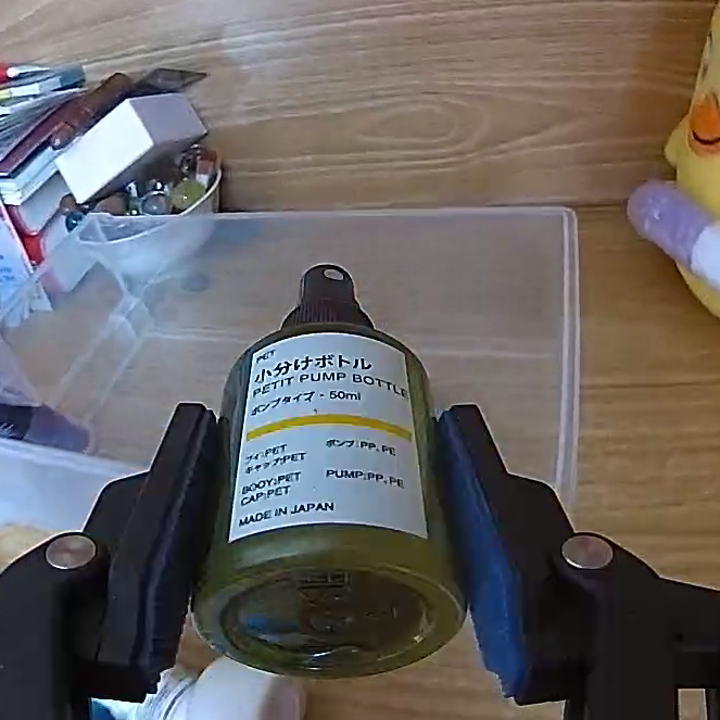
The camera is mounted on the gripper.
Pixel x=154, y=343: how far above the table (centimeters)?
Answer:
0.0 centimetres
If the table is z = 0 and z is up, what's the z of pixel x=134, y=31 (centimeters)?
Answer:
14.9 centimetres
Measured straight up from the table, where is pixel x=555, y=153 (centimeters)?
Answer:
3.7 centimetres
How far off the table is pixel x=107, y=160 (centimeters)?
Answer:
9.1 centimetres
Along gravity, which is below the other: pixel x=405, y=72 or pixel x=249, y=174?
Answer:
Pixel x=249, y=174
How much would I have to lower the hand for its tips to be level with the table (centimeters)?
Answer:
12.9 centimetres
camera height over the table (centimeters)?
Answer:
23.0 centimetres
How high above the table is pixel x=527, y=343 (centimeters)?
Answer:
0.0 centimetres
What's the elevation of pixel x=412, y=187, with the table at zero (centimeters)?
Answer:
1.8 centimetres
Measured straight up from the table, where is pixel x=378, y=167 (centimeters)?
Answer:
3.3 centimetres
